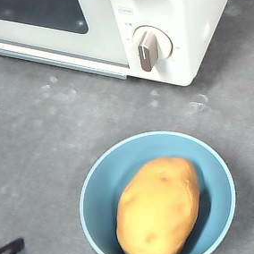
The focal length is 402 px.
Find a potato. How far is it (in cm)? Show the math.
Position in the image: (158, 212)
Opposite edges: (117, 207), (198, 216)
Size in the image = sqrt((198 - 117)^2 + (216 - 207)^2) = 81 px
True size: about 6.4 cm
Distance = focal length * true size / size in the image = 402 * 6.4 / 81 = 31.8 cm
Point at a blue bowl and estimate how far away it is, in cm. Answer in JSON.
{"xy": [98, 192], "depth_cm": 33.6}
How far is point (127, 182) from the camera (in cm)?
35.8
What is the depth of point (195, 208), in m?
0.317
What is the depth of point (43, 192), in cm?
39.2
